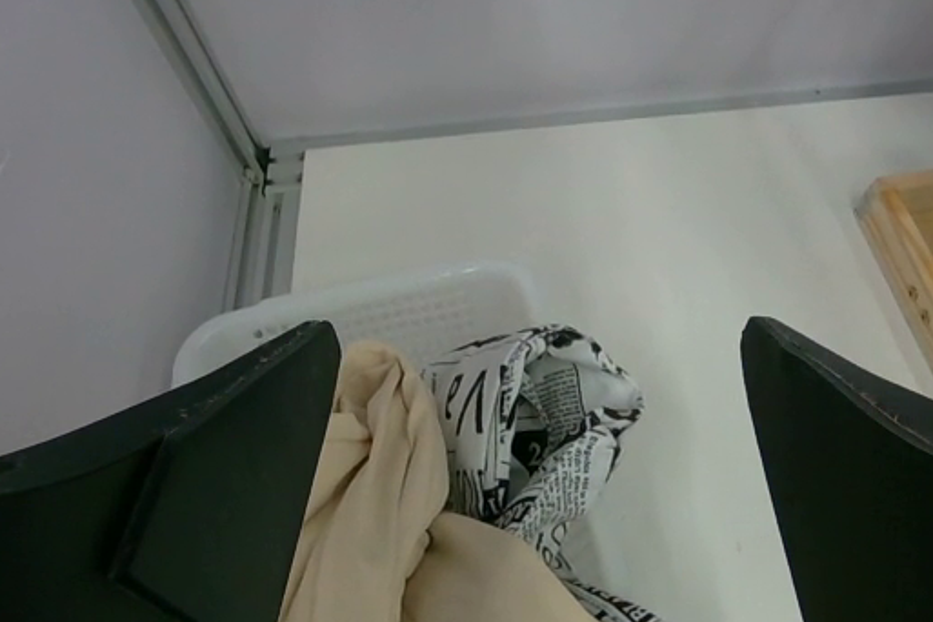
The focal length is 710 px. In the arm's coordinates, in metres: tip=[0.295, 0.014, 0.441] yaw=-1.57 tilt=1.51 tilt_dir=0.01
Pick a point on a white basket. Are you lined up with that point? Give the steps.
White basket: pixel (426, 313)
Where the gripper would land if it went straight down: (560, 582)
Error right in the picture ≈ -0.103 m
Error up in the picture ≈ 0.209 m
Picture right, in the arm's axes = (cos(yaw), sin(yaw)) = (cos(-1.57), sin(-1.57)) = (0.001, -1.000)
Picture up, in the arm's axes = (-sin(yaw), cos(yaw)) = (1.000, 0.001)
Move = error right × picture right + error up × picture up = -0.103 × (0.001, -1.000) + 0.209 × (1.000, 0.001) = (0.209, 0.103) m
Goal = tip + move = (0.295, 0.014) + (0.209, 0.103) = (0.504, 0.117) m
Distance to move = √(0.209² + 0.103²) = 0.233 m
Lined up (within 0.02 m)? 0.233 ≥ 0.02, so no
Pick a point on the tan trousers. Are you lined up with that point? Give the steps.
Tan trousers: pixel (415, 590)
Where the gripper would land if it went straight down: (560, 582)
Error right in the picture ≈ -0.076 m
Error up in the picture ≈ 0.000 m
Picture right, in the arm's axes = (cos(yaw), sin(yaw)) = (cos(-1.57), sin(-1.57)) = (0.001, -1.000)
Picture up, in the arm's axes = (-sin(yaw), cos(yaw)) = (1.000, 0.001)
Move = error right × picture right + error up × picture up = -0.076 × (0.001, -1.000) + 0.000 × (1.000, 0.001) = (0.000, 0.076) m
Goal = tip + move = (0.295, 0.014) + (0.000, 0.076) = (0.295, 0.090) m
Distance to move = √(0.000² + 0.076²) = 0.076 m
Lined up (within 0.02 m)? 0.076 ≥ 0.02, so no
